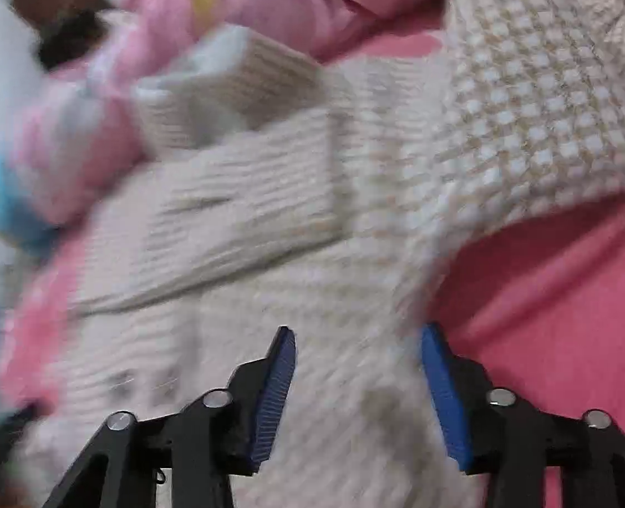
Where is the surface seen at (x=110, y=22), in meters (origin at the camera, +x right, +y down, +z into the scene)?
(-0.622, -0.662, 0.701)

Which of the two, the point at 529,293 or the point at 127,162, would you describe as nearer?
the point at 529,293

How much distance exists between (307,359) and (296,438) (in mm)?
41

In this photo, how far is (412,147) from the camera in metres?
0.179

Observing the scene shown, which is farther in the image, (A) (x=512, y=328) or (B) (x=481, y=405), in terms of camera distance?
(A) (x=512, y=328)

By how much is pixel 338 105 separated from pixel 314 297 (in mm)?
163

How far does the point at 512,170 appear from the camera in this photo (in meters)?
0.115

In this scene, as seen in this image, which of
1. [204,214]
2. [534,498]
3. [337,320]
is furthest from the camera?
[204,214]

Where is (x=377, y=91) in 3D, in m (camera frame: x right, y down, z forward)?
(0.044, -0.116, 0.223)

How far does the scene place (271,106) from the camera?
286 millimetres

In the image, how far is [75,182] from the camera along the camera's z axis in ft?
1.508

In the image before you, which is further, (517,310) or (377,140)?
(377,140)

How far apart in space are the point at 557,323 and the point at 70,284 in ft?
2.238

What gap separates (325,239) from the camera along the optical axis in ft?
0.638

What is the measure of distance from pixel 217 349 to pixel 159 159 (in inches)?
12.39

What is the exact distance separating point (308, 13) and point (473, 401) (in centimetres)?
35.0

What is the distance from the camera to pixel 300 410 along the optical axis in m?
0.157

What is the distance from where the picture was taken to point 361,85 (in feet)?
0.788

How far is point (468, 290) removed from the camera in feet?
0.480

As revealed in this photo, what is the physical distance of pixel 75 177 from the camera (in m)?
0.451

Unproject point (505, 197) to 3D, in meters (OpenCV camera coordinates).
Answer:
(0.075, -0.022, 0.117)

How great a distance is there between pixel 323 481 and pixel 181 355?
12.7 cm

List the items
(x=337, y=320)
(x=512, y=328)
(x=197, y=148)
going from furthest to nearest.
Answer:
1. (x=197, y=148)
2. (x=337, y=320)
3. (x=512, y=328)
